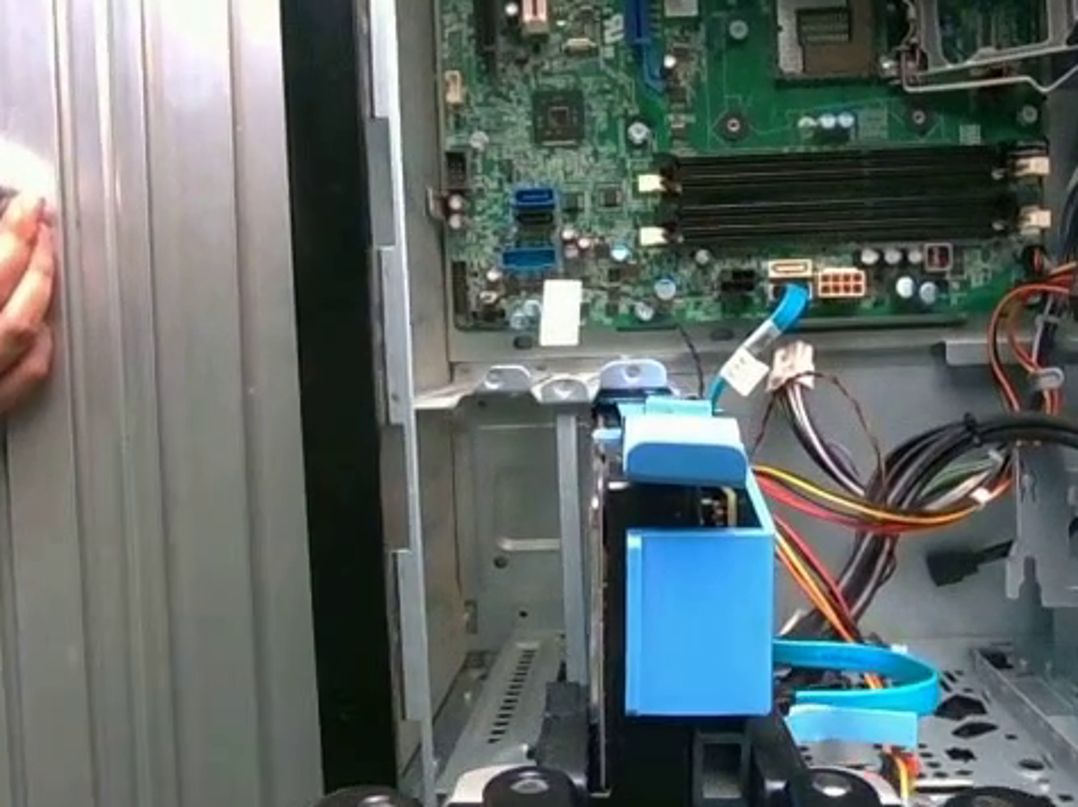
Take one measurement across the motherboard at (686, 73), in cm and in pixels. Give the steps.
Physical span ≈ 24.0 cm
Endpoints: (442, 73), (1049, 73)
Apparent span = 1049 - 442 = 607 px
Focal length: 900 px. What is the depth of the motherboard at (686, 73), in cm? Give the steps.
Distance = focal length · physical span / apparent span = 900 · 24.0 / 607 = 35.6 cm
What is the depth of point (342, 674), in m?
0.22
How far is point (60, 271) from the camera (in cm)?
40.1
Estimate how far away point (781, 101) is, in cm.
36.6
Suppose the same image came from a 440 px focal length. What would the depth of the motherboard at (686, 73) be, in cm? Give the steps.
Distance = focal length · physical span / apparent span = 440 · 24.0 / 607 = 17.4 cm
